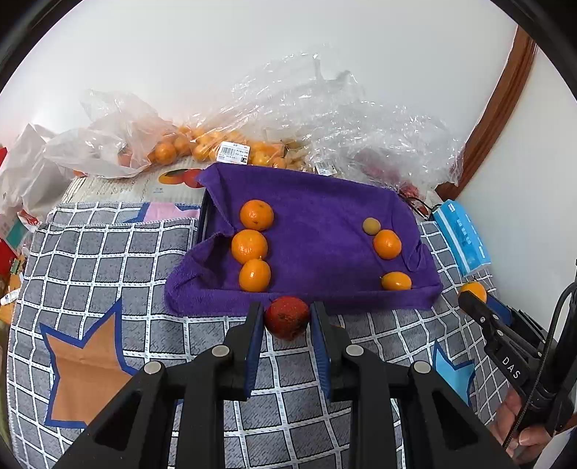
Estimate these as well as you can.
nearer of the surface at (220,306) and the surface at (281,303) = surface at (281,303)
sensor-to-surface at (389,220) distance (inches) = 14.8
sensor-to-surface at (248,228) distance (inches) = 10.9
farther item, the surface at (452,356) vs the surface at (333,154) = surface at (333,154)
